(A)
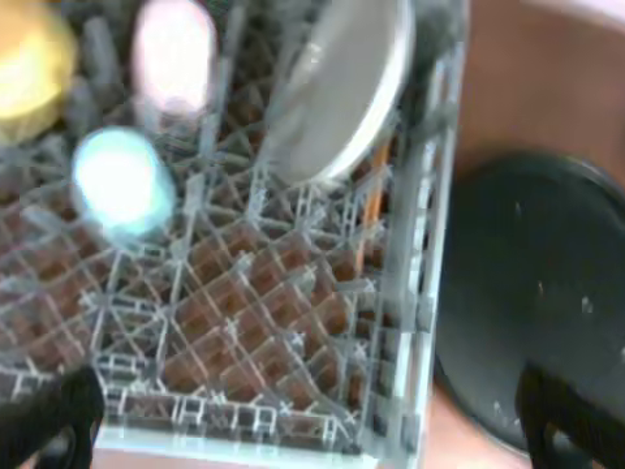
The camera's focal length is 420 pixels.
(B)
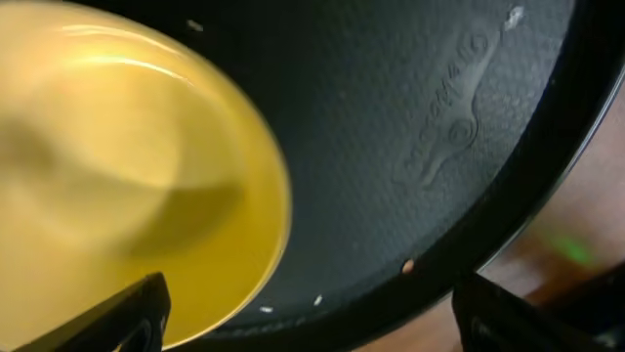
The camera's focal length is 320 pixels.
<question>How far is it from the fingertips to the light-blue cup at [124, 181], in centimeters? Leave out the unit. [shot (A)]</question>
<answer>25.8</answer>
